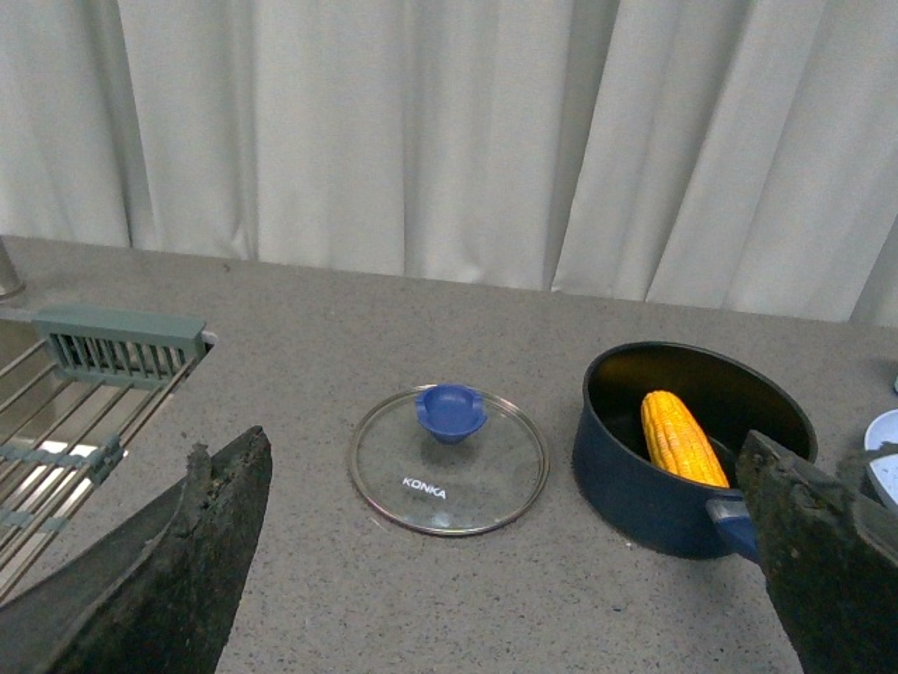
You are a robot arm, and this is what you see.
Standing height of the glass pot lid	5.4cm
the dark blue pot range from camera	38.7cm
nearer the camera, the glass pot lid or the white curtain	the glass pot lid
